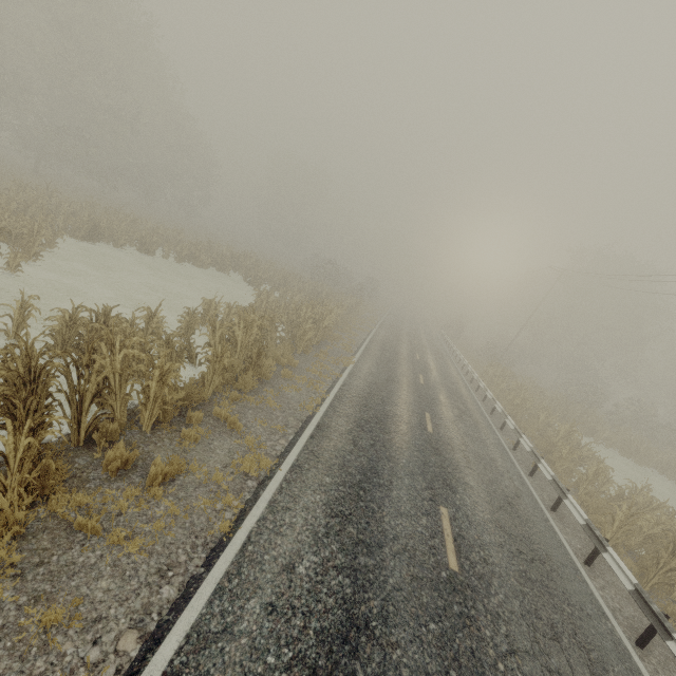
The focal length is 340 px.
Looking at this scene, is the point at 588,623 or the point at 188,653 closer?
the point at 188,653

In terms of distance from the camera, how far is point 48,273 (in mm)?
13766

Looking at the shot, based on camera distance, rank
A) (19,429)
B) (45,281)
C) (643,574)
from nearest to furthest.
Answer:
(19,429) → (643,574) → (45,281)

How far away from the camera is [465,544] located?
6930 millimetres

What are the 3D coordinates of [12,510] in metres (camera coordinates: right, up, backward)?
(-3.91, -2.07, -4.06)

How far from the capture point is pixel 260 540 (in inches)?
206

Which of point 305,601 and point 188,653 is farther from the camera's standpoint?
point 305,601

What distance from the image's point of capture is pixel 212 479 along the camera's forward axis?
615 cm

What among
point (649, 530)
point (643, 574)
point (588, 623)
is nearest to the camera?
point (588, 623)

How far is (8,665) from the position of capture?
314 cm

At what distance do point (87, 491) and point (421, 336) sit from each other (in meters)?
32.7

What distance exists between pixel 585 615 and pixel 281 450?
6.82 m

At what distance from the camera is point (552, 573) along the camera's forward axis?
7332 millimetres

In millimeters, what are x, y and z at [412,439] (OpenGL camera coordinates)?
(2337, -3199, -10609)

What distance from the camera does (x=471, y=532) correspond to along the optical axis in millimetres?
7387

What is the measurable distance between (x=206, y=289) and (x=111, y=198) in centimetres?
2526

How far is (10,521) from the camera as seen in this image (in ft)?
13.2

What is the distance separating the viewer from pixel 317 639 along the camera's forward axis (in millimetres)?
4180

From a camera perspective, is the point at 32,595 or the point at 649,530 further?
the point at 649,530

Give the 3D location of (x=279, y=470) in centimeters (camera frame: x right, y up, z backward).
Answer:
(-121, -273, -695)

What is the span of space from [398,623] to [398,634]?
15 cm
